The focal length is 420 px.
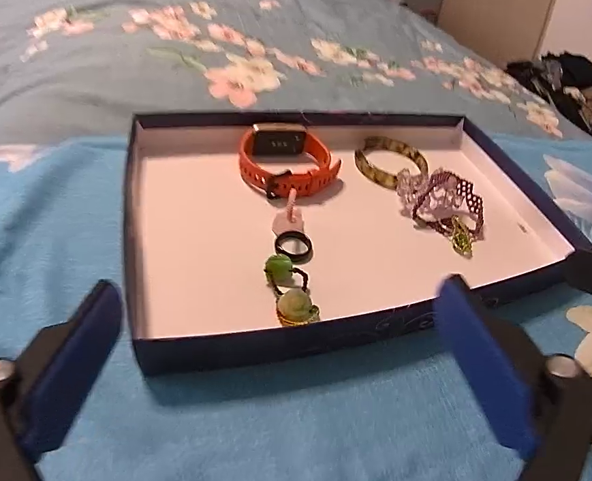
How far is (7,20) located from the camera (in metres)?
0.663

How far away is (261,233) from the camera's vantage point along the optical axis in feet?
0.839

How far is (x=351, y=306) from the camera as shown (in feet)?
0.743

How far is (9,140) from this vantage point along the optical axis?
36.8 centimetres

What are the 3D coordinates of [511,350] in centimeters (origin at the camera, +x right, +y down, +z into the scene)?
(4.4, 2.4, 7.7)

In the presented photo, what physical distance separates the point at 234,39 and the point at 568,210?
64.1 cm

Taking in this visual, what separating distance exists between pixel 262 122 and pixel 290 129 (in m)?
0.023

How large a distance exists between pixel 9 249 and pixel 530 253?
34.8 cm

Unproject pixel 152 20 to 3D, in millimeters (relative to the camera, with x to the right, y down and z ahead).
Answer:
(-247, -368, 615)

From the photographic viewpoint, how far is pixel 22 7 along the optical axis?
70.2 cm

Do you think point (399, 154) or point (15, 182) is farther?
point (399, 154)

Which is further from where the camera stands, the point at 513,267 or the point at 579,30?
the point at 579,30

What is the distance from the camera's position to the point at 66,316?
184mm

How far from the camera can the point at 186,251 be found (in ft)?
0.769

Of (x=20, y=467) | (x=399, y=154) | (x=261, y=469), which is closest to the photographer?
(x=20, y=467)

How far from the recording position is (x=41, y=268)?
20.0cm

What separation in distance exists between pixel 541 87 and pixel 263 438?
5.769 ft

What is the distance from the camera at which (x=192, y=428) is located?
0.163m

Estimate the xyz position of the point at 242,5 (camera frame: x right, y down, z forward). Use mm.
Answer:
(-139, -607, 961)

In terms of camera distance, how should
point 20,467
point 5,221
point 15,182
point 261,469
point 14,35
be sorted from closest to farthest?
1. point 20,467
2. point 261,469
3. point 5,221
4. point 15,182
5. point 14,35

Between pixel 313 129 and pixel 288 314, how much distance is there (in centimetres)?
17.1

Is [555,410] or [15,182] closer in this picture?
[555,410]

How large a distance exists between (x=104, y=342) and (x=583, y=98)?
179.2 centimetres
